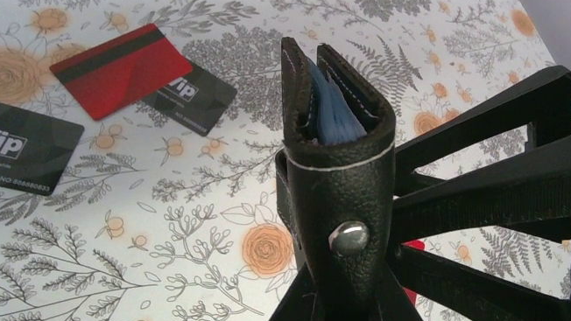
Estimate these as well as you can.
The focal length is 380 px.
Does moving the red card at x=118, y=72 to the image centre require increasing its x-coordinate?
Yes
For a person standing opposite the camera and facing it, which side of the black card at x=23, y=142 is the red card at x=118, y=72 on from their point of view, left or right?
Left
